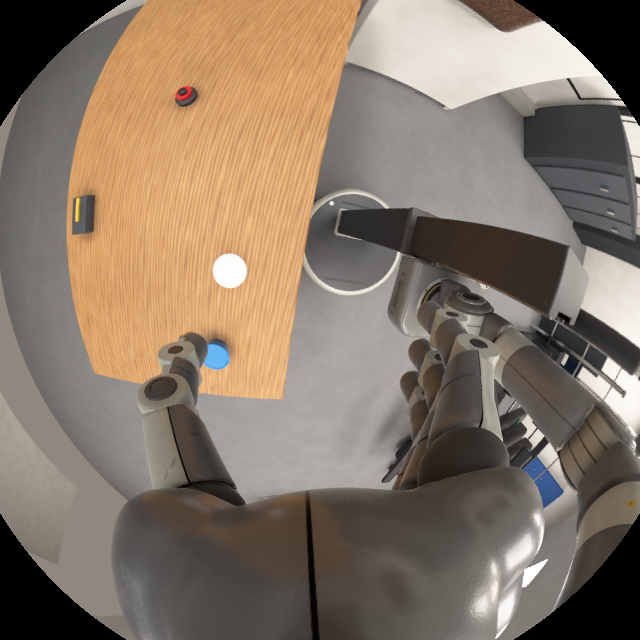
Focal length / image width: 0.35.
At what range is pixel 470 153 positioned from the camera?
1192mm

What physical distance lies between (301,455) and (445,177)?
310.9cm

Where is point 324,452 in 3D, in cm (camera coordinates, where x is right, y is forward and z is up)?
(5.4, 238.6, -159.1)

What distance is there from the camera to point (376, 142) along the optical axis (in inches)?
43.84

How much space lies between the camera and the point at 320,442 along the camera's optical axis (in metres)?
2.27

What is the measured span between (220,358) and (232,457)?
2.21 meters

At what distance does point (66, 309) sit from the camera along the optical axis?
42.41 inches

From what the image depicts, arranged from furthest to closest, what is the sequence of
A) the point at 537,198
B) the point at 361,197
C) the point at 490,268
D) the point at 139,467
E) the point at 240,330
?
the point at 139,467, the point at 537,198, the point at 361,197, the point at 240,330, the point at 490,268

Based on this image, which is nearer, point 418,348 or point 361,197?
point 418,348

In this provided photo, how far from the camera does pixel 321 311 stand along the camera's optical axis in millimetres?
1572

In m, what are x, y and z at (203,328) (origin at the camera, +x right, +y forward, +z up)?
(-0.393, 0.692, -0.029)

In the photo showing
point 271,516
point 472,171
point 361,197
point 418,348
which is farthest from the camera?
point 472,171

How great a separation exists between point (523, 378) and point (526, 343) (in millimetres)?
66

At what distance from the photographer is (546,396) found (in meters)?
0.18

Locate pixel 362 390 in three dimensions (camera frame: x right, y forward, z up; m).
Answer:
(0.395, 2.001, -0.656)

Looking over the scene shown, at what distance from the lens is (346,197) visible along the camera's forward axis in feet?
3.37

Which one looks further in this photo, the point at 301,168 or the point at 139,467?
the point at 139,467

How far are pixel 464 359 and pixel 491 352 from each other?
18mm

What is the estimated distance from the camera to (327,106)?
456mm

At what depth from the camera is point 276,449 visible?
2202 millimetres

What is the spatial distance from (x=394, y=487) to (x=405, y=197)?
1.63m

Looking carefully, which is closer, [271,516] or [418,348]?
[271,516]

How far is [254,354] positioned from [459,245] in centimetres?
70.0
